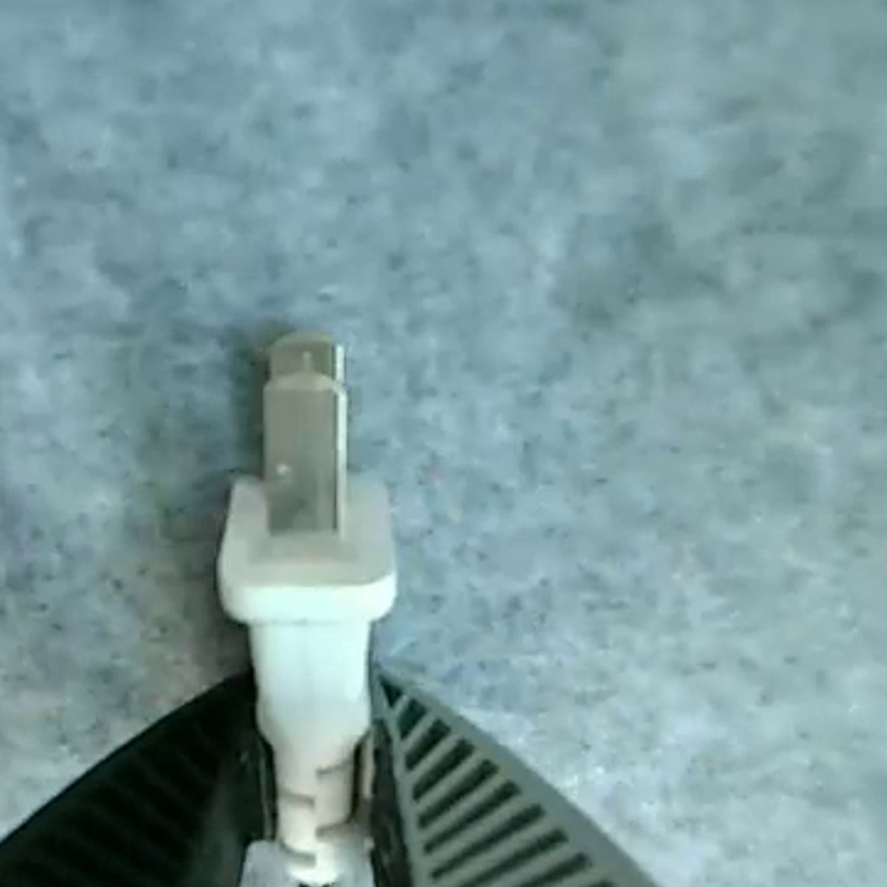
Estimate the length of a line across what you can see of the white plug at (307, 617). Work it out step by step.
Physical span ≈ 6.0 cm
Edge pixels: (307, 335), (307, 883)
Span in pixels = 883 - 335 = 548 px
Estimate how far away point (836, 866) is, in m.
0.144
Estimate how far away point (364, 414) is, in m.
0.119
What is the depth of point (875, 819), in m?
0.141
